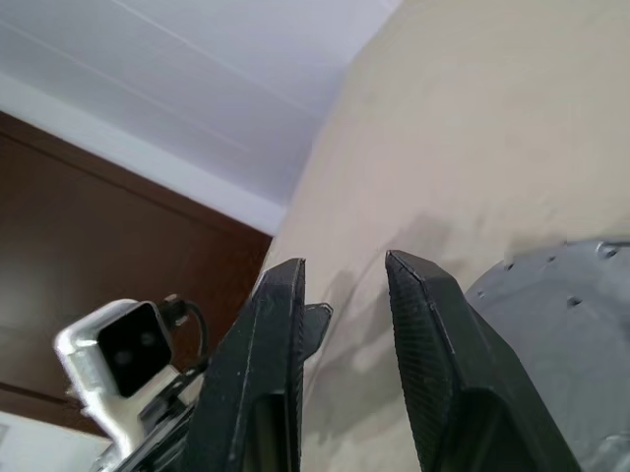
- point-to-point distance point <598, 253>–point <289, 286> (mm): 98
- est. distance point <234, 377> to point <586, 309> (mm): 103
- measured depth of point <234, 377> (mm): 62
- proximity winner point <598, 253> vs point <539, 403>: point <539, 403>
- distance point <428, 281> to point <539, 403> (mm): 28
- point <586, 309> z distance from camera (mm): 110
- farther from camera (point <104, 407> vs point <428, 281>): point <104, 407>
